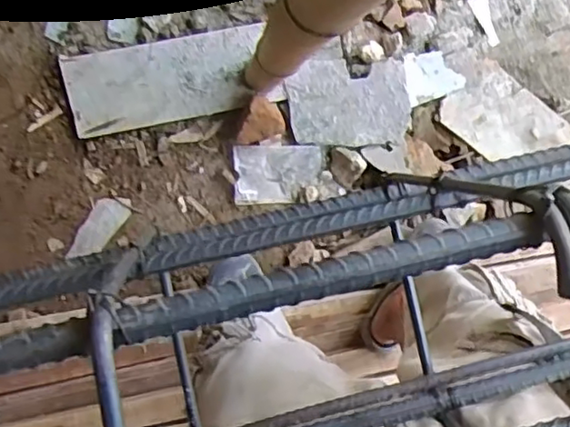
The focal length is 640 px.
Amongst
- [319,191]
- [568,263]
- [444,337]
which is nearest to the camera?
[568,263]

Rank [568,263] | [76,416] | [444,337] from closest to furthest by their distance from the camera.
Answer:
[568,263] < [444,337] < [76,416]

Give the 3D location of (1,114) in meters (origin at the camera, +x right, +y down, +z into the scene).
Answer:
(-0.546, -0.192, 1.243)

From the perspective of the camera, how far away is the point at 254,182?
1.288 meters

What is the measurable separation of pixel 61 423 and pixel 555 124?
1.123 m

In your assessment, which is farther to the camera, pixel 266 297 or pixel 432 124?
pixel 432 124

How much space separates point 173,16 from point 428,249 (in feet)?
3.726

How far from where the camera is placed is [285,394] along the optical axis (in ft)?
1.585

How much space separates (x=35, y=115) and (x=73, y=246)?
26.4cm

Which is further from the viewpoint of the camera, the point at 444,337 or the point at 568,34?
the point at 568,34

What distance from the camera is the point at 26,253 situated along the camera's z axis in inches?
49.04

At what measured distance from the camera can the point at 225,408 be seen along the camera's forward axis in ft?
1.597

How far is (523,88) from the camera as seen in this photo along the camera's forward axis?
1281mm

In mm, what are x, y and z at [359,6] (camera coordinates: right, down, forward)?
(148, -409, 1252)

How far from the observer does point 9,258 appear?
4.129 ft

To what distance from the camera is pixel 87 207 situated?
1.276 meters

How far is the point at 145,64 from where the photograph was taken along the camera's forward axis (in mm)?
1232

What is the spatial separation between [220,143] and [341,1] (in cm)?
36.7

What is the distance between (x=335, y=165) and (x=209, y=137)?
25.9 centimetres

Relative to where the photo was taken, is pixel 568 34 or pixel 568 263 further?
pixel 568 34

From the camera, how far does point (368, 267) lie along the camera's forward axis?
0.222 meters

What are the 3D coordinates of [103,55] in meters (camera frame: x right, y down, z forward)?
(-0.347, -0.301, 1.226)

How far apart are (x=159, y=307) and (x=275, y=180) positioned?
1081mm
